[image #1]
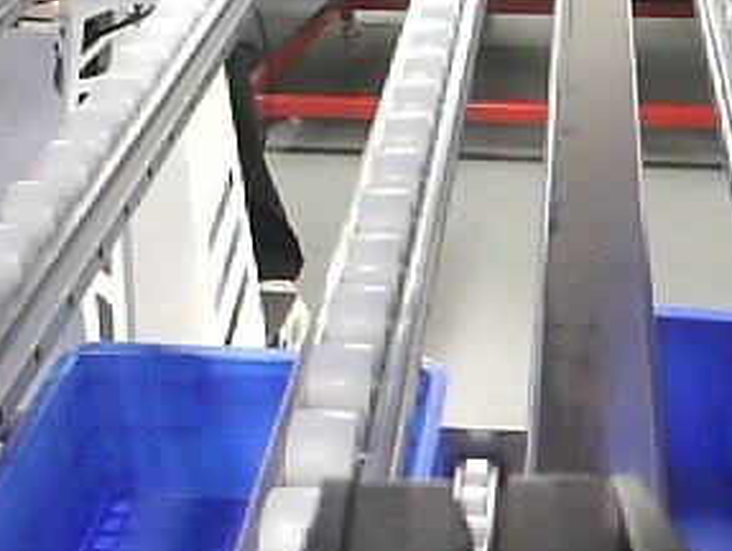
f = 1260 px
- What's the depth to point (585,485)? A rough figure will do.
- 113 millimetres.
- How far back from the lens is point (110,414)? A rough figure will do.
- 1038 millimetres.
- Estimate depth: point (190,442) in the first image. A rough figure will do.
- 1016 millimetres.
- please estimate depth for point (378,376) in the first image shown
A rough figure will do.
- 464 millimetres.
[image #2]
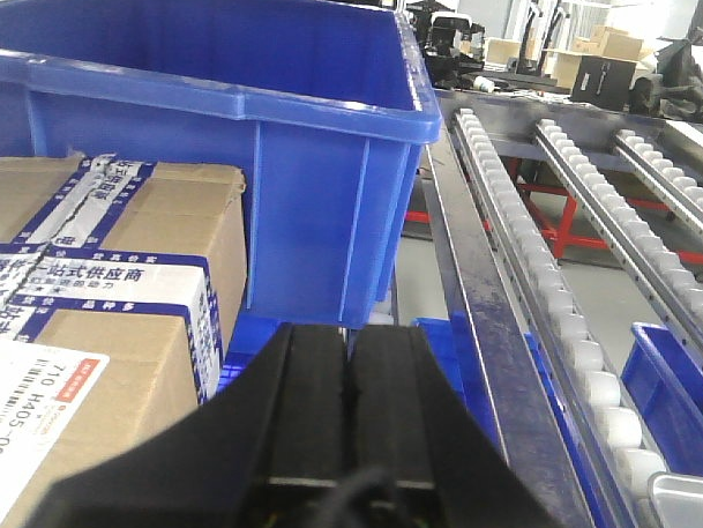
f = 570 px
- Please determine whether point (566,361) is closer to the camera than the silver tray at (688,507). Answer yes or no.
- No.
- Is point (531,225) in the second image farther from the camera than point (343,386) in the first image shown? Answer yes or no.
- Yes.
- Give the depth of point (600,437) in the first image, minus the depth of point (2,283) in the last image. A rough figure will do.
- 114 millimetres.
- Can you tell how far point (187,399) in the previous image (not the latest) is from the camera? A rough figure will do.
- 1018 millimetres.
